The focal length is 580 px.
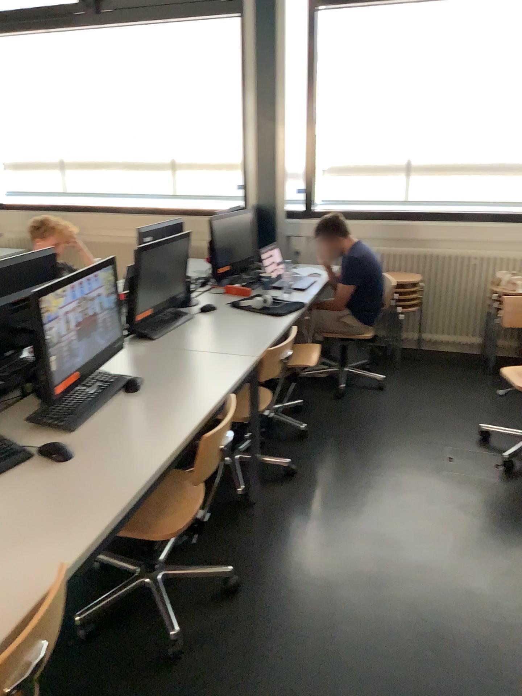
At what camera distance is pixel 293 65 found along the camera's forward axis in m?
4.36

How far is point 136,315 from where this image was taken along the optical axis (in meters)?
2.85

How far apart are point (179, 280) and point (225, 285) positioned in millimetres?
764

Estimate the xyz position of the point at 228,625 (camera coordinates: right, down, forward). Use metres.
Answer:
(-0.11, 0.99, 2.02)

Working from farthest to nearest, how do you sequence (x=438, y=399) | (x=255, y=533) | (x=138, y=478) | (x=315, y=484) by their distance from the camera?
(x=438, y=399)
(x=315, y=484)
(x=255, y=533)
(x=138, y=478)

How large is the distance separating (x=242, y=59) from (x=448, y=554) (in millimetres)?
3592

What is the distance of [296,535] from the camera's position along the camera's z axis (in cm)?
250

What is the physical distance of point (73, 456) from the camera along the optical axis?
1.72 meters

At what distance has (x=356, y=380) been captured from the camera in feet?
13.7

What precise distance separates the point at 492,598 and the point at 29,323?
6.26 ft

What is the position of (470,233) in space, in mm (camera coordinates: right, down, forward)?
(1606, -813, 4422)

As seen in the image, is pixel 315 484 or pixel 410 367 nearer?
pixel 315 484

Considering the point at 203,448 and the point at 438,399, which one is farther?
the point at 438,399

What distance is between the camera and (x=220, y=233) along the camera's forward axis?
3.80 m

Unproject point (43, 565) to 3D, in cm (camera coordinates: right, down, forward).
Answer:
(-47, 49, 126)

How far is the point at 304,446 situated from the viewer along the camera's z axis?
3283mm

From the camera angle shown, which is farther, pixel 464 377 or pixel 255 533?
pixel 464 377

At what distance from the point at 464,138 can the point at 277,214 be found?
1.53 meters

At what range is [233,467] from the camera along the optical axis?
2.87 metres

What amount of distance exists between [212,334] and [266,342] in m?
0.31

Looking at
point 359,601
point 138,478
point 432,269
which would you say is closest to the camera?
point 138,478

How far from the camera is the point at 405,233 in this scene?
4574 millimetres

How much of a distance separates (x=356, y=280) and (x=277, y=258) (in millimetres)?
572
